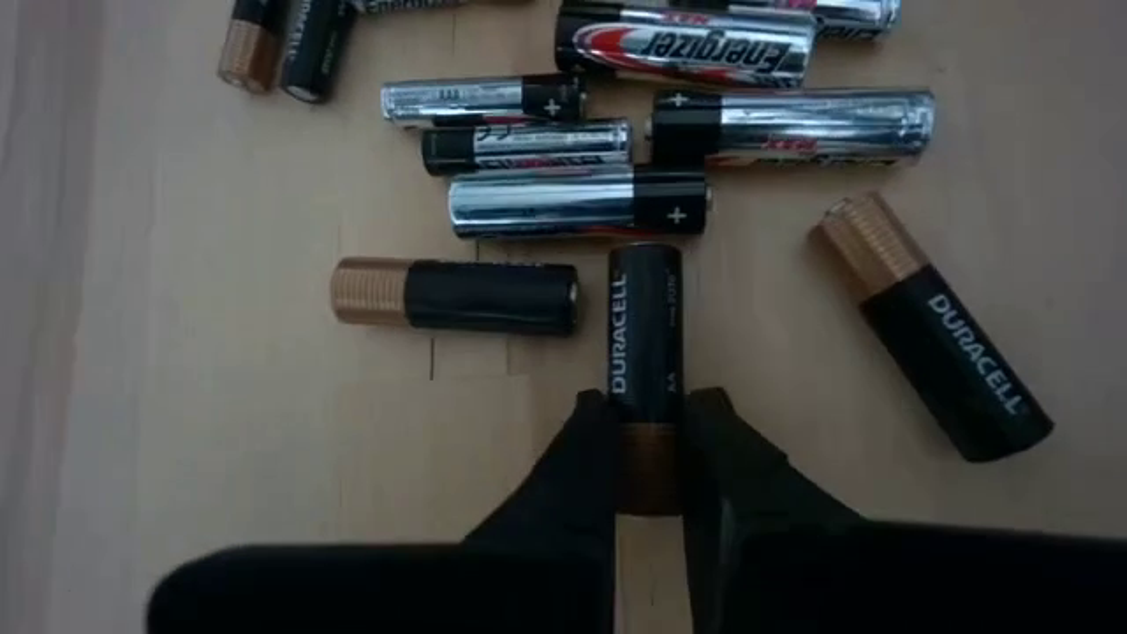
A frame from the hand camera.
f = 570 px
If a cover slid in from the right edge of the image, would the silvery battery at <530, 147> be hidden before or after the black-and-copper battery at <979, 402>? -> after
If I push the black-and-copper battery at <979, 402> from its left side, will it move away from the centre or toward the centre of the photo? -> away from the centre
